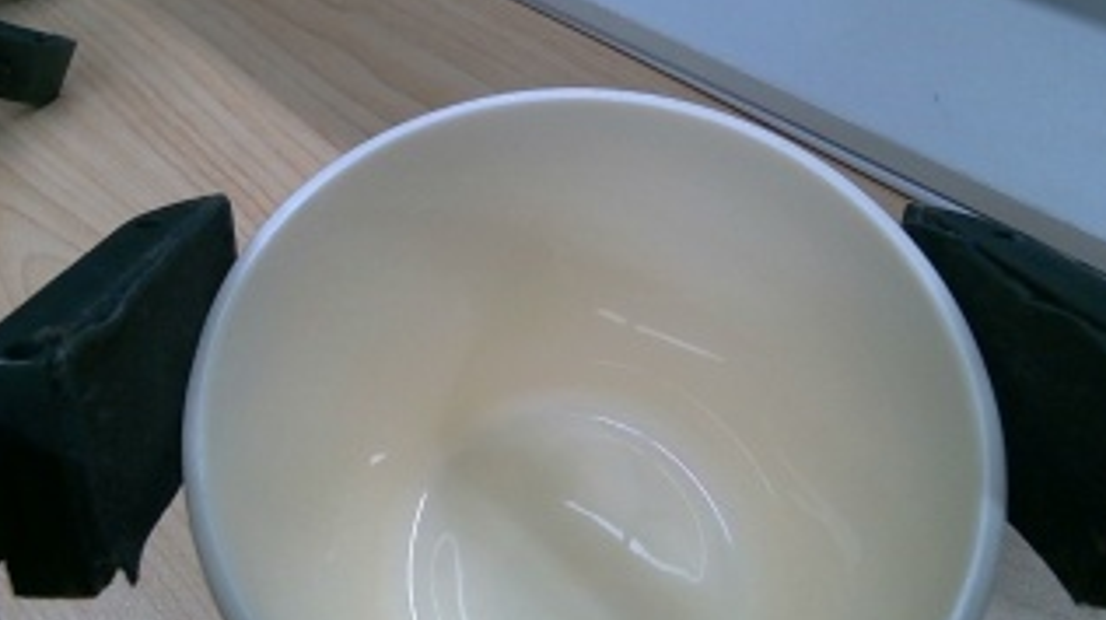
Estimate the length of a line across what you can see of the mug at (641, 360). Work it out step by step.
True size ≈ 7.9 cm
Edges: (197, 360), (981, 360)
Size in pixels = 981 - 197 = 784 px
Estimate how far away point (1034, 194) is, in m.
0.180
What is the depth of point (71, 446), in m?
0.062
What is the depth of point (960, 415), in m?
0.075
